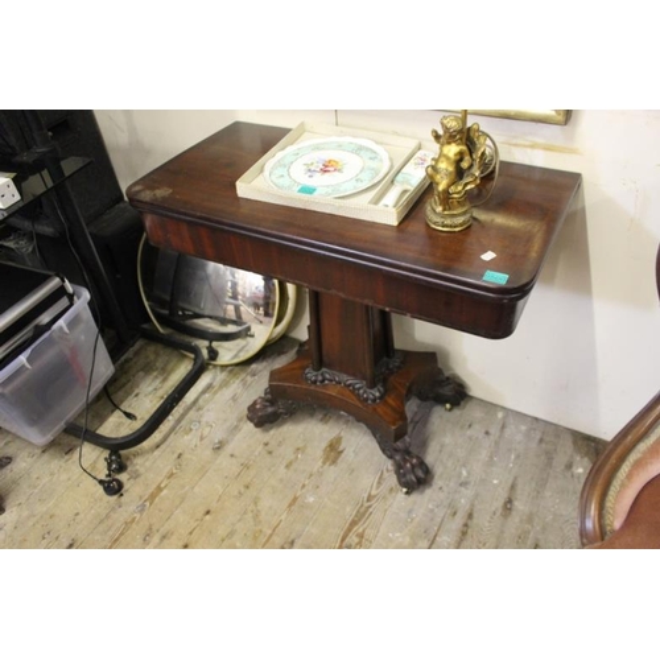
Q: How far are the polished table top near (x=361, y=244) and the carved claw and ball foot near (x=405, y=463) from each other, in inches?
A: 25.8 inches
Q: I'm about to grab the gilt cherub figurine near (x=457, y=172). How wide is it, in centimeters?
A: 12.2 centimeters
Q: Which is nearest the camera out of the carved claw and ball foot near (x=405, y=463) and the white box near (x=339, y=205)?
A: The white box
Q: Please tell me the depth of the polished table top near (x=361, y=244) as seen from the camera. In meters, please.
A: 1.448 meters
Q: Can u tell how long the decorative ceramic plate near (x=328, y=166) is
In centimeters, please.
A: 25.4 centimeters
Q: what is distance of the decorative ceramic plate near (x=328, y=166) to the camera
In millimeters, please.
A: 1615 millimeters
